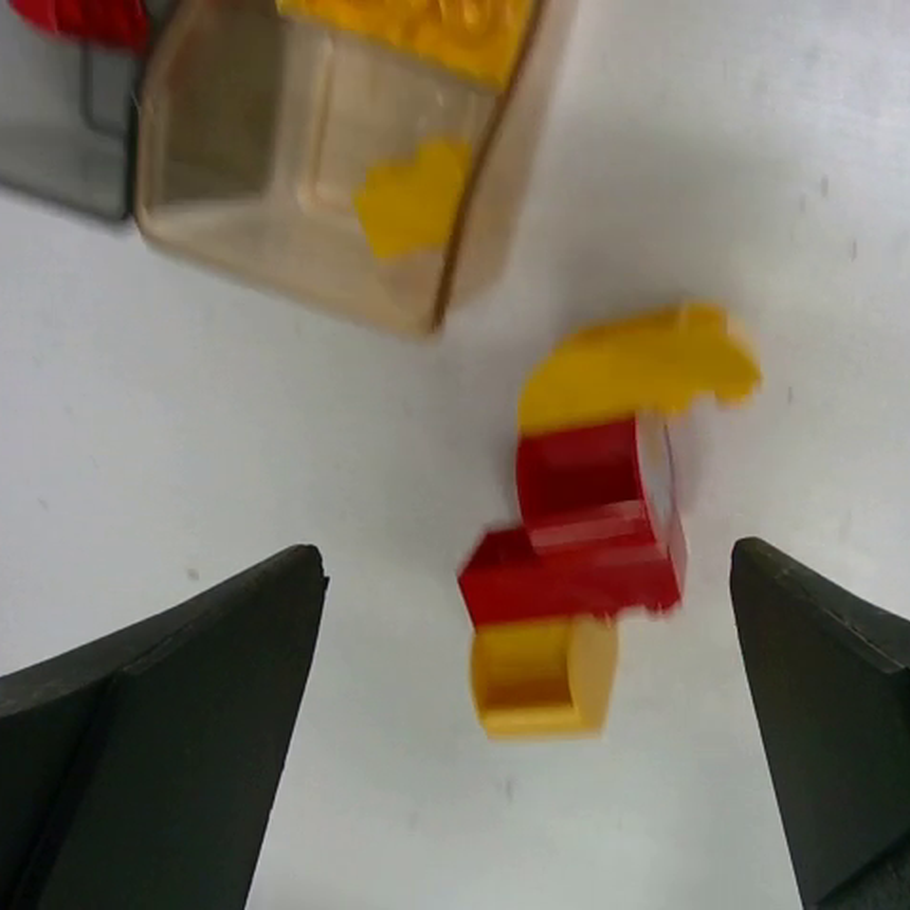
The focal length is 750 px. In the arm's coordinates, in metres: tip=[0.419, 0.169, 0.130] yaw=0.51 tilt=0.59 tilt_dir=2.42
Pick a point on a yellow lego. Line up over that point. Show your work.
Yellow lego: pixel (613, 370)
Where the gripper would land: (568, 484)
Error right in the picture ≈ 0.011 m
Error up in the picture ≈ 0.027 m
Picture right, in the arm's axes = (cos(yaw), sin(yaw)) = (cos(0.51), sin(0.51)) = (0.873, 0.488)
Picture up, in the arm's axes = (-sin(yaw), cos(yaw)) = (-0.488, 0.873)
Move = error right × picture right + error up × picture up = 0.011 × (0.873, 0.488) + 0.027 × (-0.488, 0.873) = (-0.004, 0.029) m
Target = tip + move = (0.419, 0.169) + (-0.004, 0.029) = (0.415, 0.198) m
Length of the move = √((-0.004)² + 0.029²) = 0.029 m
Already lined up (within 0.02 m)? 0.029 ≥ 0.02, so no
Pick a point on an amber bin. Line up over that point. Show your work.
Amber bin: pixel (272, 112)
Where the gripper would land: (568, 484)
Error right in the picture ≈ -0.095 m
Error up in the picture ≈ 0.094 m
Picture right, in the arm's axes = (cos(yaw), sin(yaw)) = (cos(0.51), sin(0.51)) = (0.873, 0.488)
Picture up, in the arm's axes = (-sin(yaw), cos(yaw)) = (-0.488, 0.873)
Move = error right × picture right + error up × picture up = -0.095 × (0.873, 0.488) + 0.094 × (-0.488, 0.873) = (-0.129, 0.036) m
Target = tip + move = (0.419, 0.169) + (-0.129, 0.036) = (0.290, 0.205) m
Length of the move = √((-0.129)² + 0.036²) = 0.134 m
Already lined up (within 0.02 m)? 0.134 ≥ 0.02, so no
